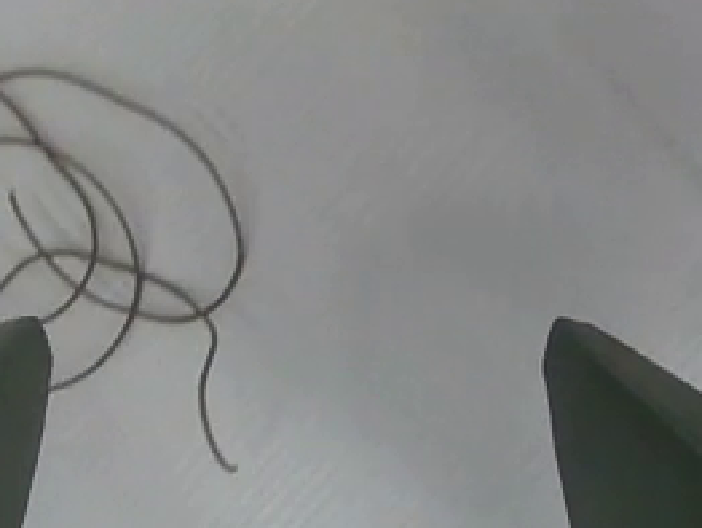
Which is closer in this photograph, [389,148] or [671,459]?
[671,459]

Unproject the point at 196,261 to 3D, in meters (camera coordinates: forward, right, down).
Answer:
(0.322, -0.048, -0.001)

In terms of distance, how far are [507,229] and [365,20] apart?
0.245 feet

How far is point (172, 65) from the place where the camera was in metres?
0.32

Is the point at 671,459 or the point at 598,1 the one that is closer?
the point at 671,459

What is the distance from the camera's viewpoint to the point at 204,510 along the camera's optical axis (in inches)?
12.81

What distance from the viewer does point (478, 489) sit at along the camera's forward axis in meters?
0.31

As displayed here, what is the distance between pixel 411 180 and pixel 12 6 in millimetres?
140

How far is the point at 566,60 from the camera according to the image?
300 mm

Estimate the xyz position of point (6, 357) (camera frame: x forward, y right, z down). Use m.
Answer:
(0.133, -0.045, 0.012)

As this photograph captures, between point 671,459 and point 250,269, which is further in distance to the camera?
point 250,269

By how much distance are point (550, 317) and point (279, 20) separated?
11.9cm

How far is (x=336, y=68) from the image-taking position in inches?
12.27

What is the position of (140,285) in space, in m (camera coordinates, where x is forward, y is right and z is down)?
(0.324, -0.066, 0.007)

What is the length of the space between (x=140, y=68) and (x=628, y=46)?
0.15 meters

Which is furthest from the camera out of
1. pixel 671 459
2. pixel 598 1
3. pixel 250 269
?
pixel 250 269

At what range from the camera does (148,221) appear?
0.32 m

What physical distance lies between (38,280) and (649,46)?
199mm

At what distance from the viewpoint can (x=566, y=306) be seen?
0.30 m

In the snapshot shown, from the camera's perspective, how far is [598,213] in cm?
30.1

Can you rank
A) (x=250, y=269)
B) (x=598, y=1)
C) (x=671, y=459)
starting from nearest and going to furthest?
1. (x=671, y=459)
2. (x=598, y=1)
3. (x=250, y=269)

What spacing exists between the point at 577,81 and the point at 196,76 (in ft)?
0.37

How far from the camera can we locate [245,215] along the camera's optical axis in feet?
1.05
